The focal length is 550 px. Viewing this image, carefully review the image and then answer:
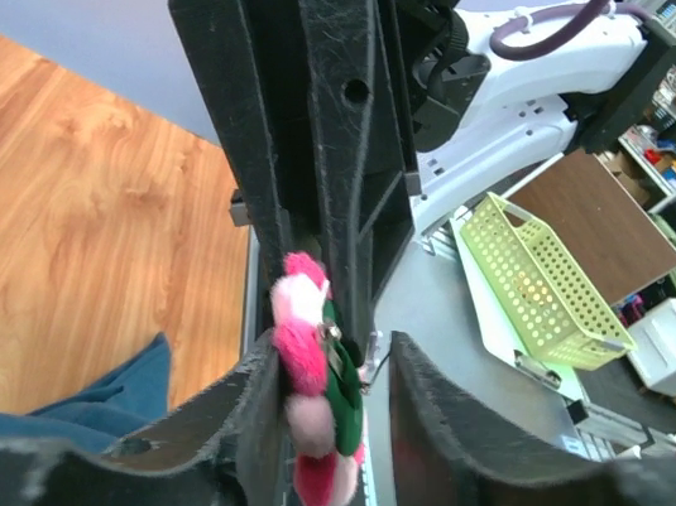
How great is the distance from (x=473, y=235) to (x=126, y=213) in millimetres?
588

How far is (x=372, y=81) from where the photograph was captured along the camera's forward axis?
0.551 ft

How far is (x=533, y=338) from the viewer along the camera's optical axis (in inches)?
31.11

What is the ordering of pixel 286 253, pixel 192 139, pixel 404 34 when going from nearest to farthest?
pixel 286 253
pixel 404 34
pixel 192 139

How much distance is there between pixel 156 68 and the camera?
678 millimetres

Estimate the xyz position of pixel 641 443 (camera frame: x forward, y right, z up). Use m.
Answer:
(0.806, 0.460, -0.289)

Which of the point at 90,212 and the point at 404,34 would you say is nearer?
the point at 404,34

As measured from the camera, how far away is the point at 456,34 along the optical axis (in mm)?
321

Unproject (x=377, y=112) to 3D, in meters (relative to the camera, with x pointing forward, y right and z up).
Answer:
(0.189, 0.013, 0.048)

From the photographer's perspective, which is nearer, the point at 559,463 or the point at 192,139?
the point at 559,463

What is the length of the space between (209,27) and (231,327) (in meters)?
0.360

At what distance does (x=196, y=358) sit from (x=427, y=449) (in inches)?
15.78

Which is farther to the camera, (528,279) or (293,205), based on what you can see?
(528,279)

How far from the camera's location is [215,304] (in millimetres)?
501

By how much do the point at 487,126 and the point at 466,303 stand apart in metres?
0.386

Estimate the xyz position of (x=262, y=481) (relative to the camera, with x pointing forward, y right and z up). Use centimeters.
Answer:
(7.7, -1.1, -3.3)

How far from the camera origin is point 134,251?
0.487m

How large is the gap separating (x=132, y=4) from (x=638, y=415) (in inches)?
137.41

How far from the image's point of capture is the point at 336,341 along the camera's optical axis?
0.449 ft

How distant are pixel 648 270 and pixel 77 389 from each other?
3.605 metres

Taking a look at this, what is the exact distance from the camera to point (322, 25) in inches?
6.49

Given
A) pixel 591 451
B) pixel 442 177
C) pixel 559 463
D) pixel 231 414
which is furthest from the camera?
pixel 591 451

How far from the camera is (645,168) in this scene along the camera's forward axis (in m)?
4.096
